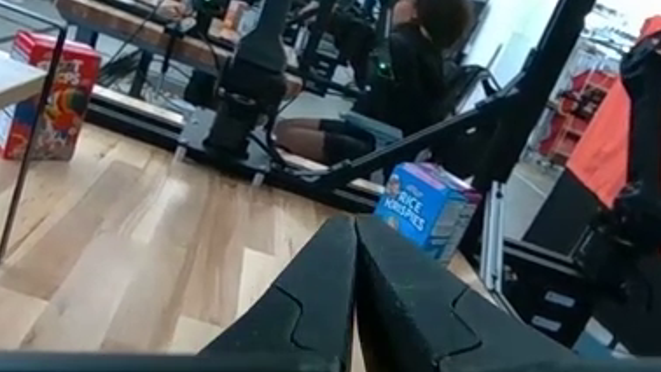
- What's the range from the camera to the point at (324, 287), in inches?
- around 3.0 inches
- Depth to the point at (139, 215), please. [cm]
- around 54.8 centimetres
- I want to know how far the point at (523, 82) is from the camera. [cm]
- around 75.9 centimetres
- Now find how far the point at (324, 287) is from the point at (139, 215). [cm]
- around 50.8 centimetres
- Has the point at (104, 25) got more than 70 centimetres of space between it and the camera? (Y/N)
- Y
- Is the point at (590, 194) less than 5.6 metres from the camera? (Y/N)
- Y
